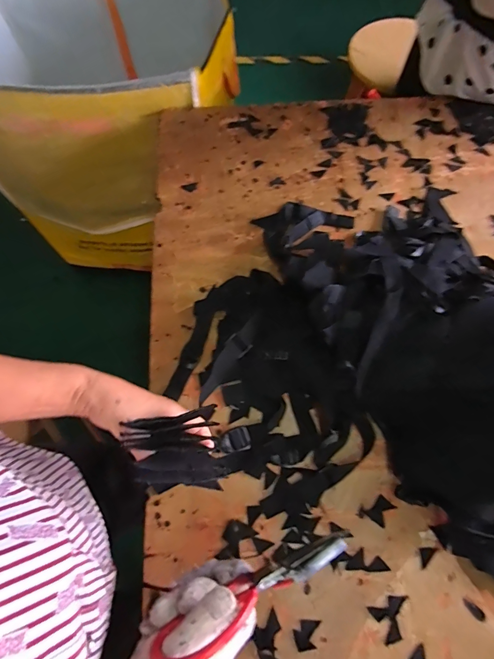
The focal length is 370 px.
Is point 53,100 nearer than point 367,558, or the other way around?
point 367,558

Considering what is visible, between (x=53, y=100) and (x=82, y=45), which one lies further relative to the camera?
(x=82, y=45)

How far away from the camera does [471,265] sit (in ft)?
1.893

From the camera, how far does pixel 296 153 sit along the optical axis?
719 millimetres

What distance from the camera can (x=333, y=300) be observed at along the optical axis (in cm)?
50.9

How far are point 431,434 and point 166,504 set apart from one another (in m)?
0.362

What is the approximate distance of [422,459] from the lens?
1.578 feet

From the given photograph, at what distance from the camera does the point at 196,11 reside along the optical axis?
3.443 feet

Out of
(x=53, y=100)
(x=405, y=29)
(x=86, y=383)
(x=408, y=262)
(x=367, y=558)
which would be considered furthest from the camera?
(x=405, y=29)

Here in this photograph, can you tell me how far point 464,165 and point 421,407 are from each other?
0.492 meters

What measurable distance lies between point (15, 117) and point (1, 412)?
716mm

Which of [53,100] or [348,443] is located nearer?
[348,443]

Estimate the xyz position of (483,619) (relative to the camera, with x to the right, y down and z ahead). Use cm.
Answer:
(28.7, 35.1, 45.3)

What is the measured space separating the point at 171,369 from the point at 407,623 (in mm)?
444

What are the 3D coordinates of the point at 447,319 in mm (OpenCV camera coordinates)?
(264, -13, 493)

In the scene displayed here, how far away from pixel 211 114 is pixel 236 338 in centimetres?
51.1

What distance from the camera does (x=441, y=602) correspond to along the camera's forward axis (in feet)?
1.519

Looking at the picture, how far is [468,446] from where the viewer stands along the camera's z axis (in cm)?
45.1

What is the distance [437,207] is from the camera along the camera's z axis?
665mm

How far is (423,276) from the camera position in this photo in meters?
0.523

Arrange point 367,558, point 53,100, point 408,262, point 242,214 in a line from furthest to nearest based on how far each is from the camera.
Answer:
point 53,100
point 242,214
point 408,262
point 367,558

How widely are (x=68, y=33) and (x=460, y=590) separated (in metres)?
1.604

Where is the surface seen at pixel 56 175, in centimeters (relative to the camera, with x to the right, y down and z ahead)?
(-45.9, -37.2, 90.3)
